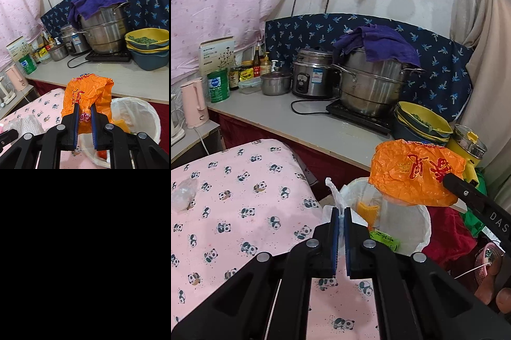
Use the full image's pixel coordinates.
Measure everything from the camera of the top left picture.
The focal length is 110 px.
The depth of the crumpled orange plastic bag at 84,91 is 0.131 metres.
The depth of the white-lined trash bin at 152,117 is 0.284 metres.
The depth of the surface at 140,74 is 0.425 metres.
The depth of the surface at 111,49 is 0.549 metres.
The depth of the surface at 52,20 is 1.063 metres.
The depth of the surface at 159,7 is 0.407 metres.
